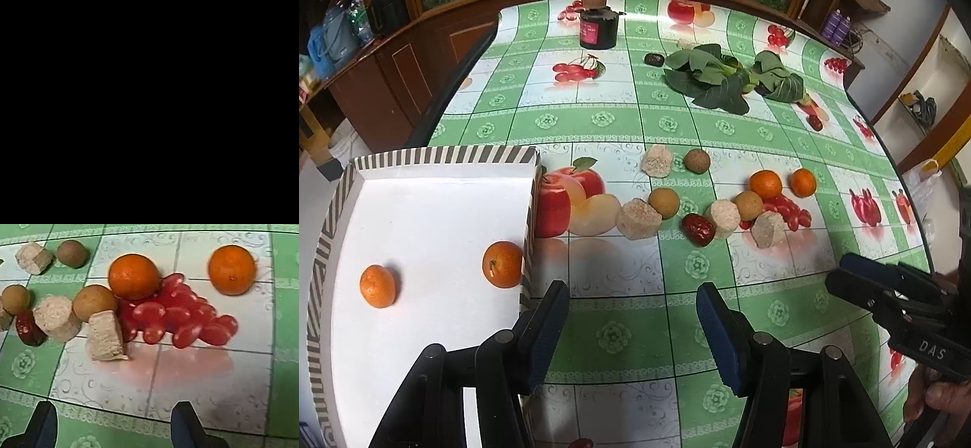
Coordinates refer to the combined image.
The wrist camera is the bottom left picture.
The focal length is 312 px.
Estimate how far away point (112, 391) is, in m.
0.19
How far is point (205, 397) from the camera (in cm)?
16.4
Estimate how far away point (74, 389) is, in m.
0.20
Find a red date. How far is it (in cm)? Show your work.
Location: (29, 328)
Opposite edges: (19, 314), (38, 346)
Size in pixels = √((38 − 19)² + (346 − 314)²) = 37 px
Actual size ≈ 2.7 cm
Depth = focal length × actual size ÷ size in pixels = 312 × 2.7 ÷ 37 = 22.8 cm
